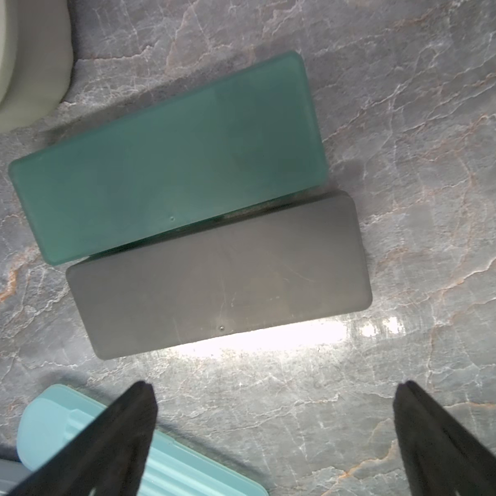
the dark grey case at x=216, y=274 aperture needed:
6.6 centimetres
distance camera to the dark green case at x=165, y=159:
16.0 centimetres
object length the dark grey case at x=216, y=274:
18.8 centimetres
